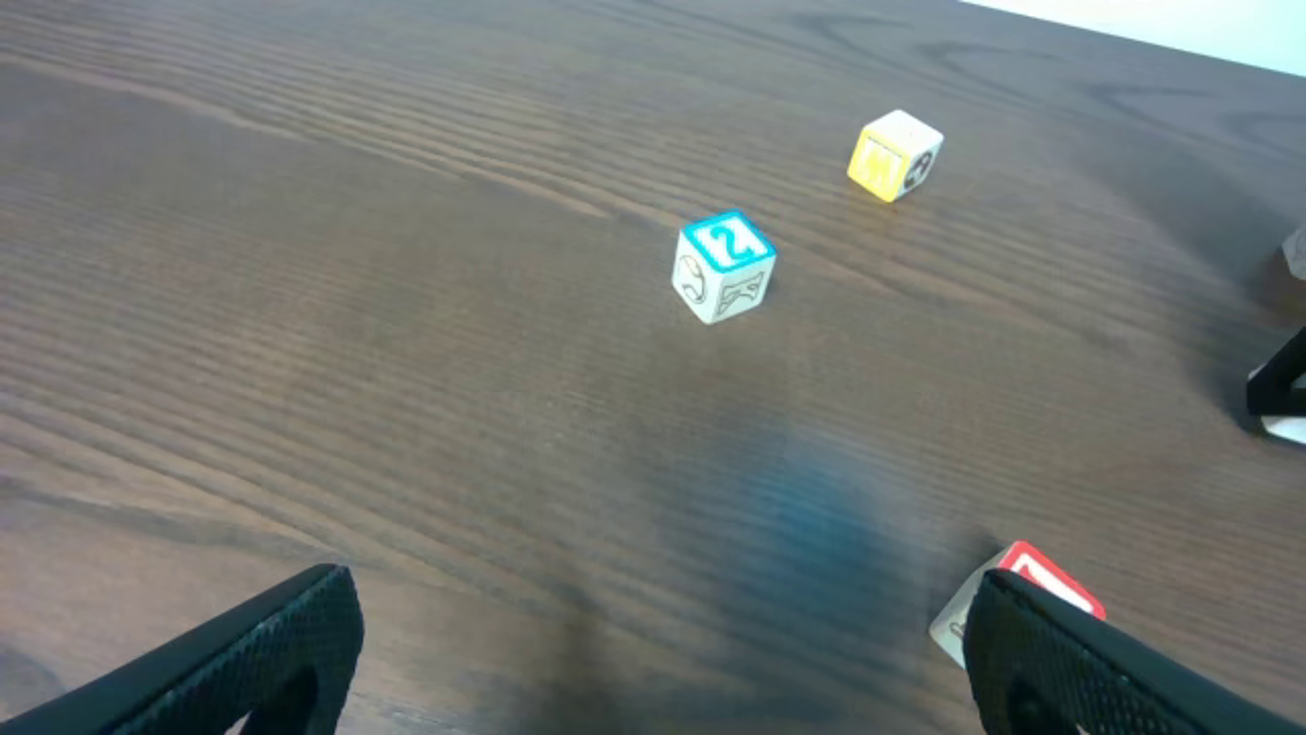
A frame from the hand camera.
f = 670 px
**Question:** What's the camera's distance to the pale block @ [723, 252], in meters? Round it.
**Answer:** About 0.26 m.

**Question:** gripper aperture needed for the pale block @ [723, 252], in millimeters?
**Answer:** About 43 mm.

